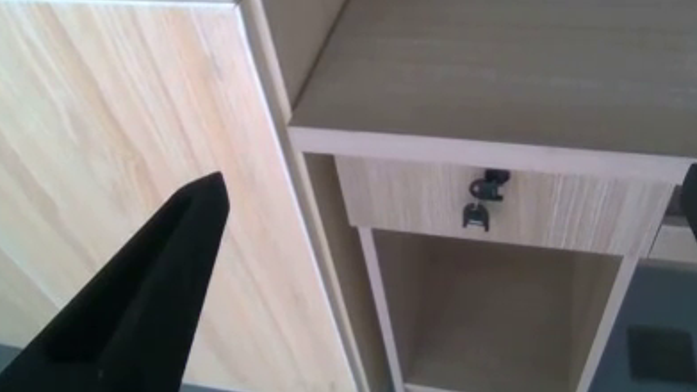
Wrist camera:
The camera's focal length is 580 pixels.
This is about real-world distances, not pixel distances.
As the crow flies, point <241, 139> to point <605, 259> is 44.8cm.
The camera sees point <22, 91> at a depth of 53.8cm.
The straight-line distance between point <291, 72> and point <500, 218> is 22.8cm.
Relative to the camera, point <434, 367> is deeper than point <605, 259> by 25.1cm.
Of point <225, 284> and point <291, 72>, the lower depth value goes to point <291, 72>.
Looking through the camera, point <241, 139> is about 51.9cm away.
